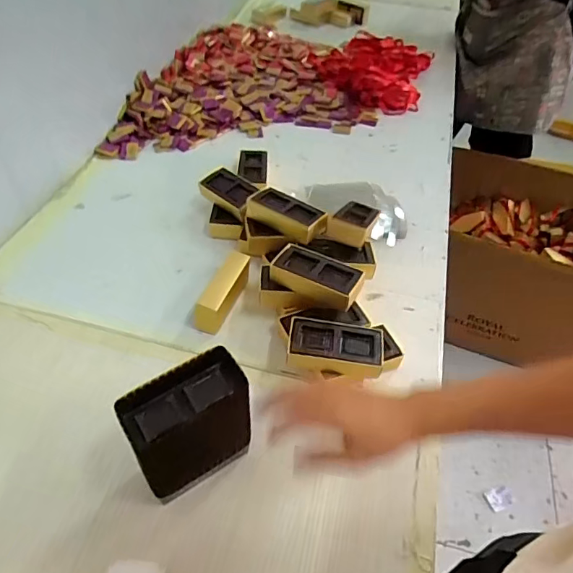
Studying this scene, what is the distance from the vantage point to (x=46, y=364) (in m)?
0.641

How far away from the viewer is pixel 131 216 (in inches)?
32.60

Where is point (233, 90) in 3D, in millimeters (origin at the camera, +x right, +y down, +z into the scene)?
(-123, -459, 1120)

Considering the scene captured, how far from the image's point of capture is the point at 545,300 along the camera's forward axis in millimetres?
1357

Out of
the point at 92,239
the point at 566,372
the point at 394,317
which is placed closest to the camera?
the point at 566,372

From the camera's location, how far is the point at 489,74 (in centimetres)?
136.9

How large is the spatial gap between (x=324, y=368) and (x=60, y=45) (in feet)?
3.689

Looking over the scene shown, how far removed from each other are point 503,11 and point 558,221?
66.2 cm

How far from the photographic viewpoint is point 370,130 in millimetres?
1073

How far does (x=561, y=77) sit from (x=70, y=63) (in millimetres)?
1330

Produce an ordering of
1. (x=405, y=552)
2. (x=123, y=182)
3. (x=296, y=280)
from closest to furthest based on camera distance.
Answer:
(x=405, y=552) < (x=296, y=280) < (x=123, y=182)

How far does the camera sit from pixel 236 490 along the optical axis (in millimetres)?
521

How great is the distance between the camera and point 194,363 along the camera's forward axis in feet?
1.551

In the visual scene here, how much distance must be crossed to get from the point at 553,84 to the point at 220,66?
93.4 centimetres

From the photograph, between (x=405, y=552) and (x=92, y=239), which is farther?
(x=92, y=239)

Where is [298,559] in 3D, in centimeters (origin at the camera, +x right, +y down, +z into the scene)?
(1.2, 27.2, 49.3)

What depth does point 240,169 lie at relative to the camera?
0.921 m

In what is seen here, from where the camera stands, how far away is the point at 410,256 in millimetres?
803

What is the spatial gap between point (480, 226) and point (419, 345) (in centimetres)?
97.3

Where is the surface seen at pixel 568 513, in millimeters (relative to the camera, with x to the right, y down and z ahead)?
(720, 578, 1258)

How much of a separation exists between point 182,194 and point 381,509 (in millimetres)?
622

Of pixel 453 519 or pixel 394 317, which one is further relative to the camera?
pixel 453 519
